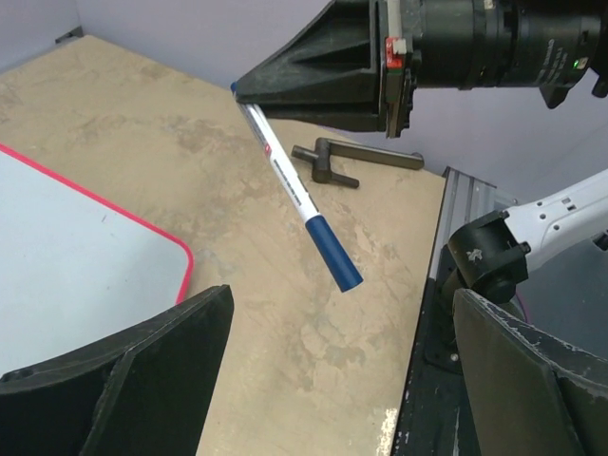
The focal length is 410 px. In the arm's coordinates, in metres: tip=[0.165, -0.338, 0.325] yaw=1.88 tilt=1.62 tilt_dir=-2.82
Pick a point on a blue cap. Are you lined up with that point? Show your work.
Blue cap: at (335, 258)
Where the gripper would land if it went straight down: below the image
Error right in the image ≈ 0.002 m
Error up in the image ≈ 0.043 m
Image right, in the arm's axes = (cos(yaw), sin(yaw)) = (cos(1.88), sin(1.88)) = (-0.304, 0.953)
Image up, in the arm's axes = (-sin(yaw), cos(yaw)) = (-0.953, -0.304)
Move = error right × image right + error up × image up = 0.002 × (-0.304, 0.953) + 0.043 × (-0.953, -0.304) = (-0.042, -0.011) m
Goal = tip + move = (0.165, -0.338) + (-0.042, -0.011) = (0.123, -0.349) m
Length of the move = √((-0.042)² + (-0.011)²) = 0.043 m
Lined up (within 0.02 m)? 0.043 ≥ 0.02, so no
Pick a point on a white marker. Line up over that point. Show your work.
White marker: at (291, 180)
Where the gripper would land if it went straight down: below the image
Error right in the image ≈ -0.025 m
Error up in the image ≈ 0.082 m
Image right, in the arm's axes = (cos(yaw), sin(yaw)) = (cos(1.88), sin(1.88)) = (-0.304, 0.953)
Image up, in the arm's axes = (-sin(yaw), cos(yaw)) = (-0.953, -0.304)
Move = error right × image right + error up × image up = -0.025 × (-0.304, 0.953) + 0.082 × (-0.953, -0.304) = (-0.071, -0.049) m
Goal = tip + move = (0.165, -0.338) + (-0.071, -0.049) = (0.094, -0.387) m
Length of the move = √((-0.071)² + (-0.049)²) = 0.086 m
Lined up before the move (within 0.02 m)? 0.086 ≥ 0.02, so no
